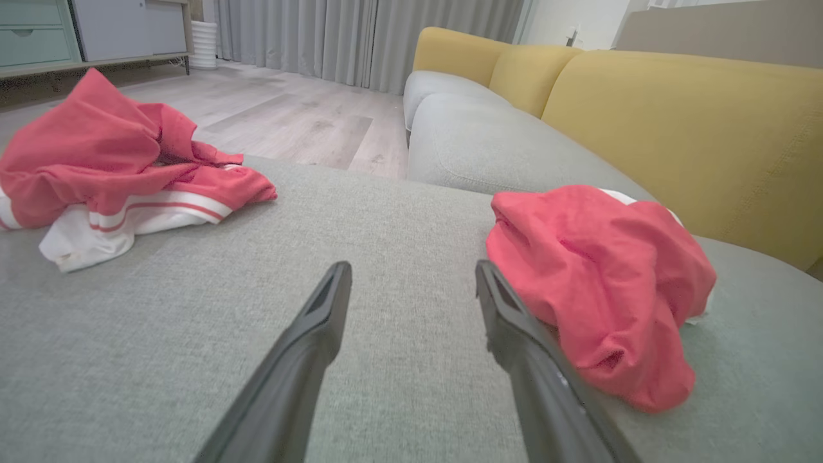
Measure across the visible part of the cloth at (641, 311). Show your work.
Real span ≈ 14.8 cm
Edges: (547, 192), (694, 379)
Span in the image = √((694 − 547)² + (379 − 192)²) = 238 px
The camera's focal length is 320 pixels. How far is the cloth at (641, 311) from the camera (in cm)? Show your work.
Depth = focal length × real span ÷ span in the image = 320 × 14.8 ÷ 238 = 19.9 cm
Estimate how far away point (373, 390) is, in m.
0.166
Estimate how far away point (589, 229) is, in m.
0.198
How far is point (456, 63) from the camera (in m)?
2.552
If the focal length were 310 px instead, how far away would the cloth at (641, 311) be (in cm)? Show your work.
Depth = focal length × real span ÷ span in the image = 310 × 14.8 ÷ 238 = 19.3 cm
